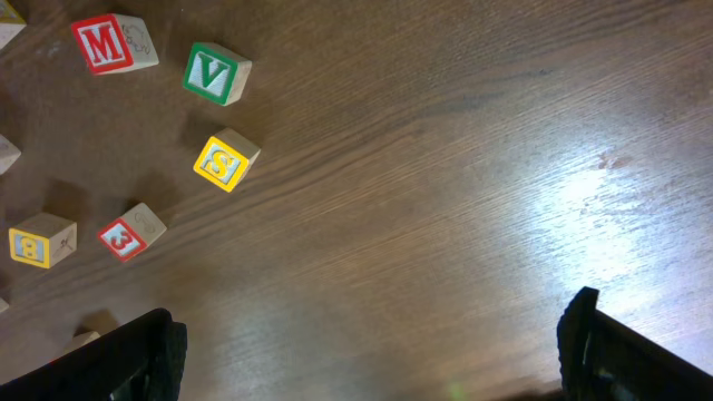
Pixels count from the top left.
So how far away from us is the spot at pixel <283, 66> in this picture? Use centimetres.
Roughly 25.3 centimetres from the viewpoint.

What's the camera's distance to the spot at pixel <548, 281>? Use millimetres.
That's 317 millimetres.

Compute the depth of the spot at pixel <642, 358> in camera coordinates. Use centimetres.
It's about 6.7 centimetres away.

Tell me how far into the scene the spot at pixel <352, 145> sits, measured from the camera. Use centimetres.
27.3 centimetres from the camera.

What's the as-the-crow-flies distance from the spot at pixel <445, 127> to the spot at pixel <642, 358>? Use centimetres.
It comes to 21.6 centimetres.

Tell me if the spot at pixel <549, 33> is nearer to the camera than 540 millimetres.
Yep

